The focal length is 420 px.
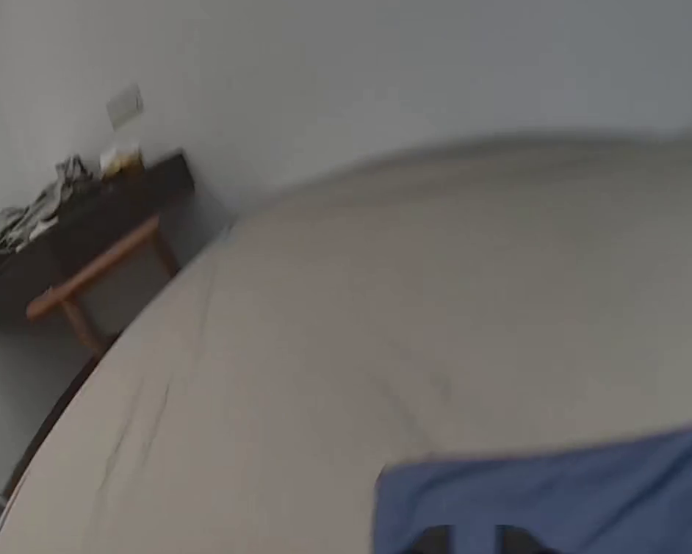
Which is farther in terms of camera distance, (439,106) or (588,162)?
(439,106)

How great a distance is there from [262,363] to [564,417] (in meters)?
0.303

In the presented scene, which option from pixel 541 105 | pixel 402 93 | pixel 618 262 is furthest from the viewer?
pixel 402 93

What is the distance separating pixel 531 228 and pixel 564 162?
0.277 metres

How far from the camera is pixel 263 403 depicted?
376 millimetres

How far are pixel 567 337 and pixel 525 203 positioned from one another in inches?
11.78

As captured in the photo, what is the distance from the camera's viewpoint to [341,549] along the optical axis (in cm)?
22.4

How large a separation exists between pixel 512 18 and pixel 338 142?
23.22 inches

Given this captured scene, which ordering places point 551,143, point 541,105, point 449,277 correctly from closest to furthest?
point 449,277 < point 551,143 < point 541,105

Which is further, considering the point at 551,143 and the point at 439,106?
the point at 439,106

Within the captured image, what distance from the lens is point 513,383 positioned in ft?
0.928

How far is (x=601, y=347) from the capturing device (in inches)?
10.97

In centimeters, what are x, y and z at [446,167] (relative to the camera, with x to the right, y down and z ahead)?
(18.5, -21.8, 78.8)

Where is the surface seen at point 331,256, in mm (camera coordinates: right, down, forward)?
(-21, -29, 595)

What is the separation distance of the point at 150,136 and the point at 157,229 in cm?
44.3

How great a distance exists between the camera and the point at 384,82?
42.76 inches

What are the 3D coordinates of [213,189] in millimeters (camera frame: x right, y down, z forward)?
(-464, -306, 1416)

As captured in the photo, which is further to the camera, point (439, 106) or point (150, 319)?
point (439, 106)

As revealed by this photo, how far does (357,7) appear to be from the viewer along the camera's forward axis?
3.278 feet

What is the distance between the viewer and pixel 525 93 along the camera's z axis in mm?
975

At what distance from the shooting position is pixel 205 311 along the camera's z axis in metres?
0.604

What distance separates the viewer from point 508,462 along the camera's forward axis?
0.229 m

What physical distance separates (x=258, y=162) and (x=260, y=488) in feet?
3.846
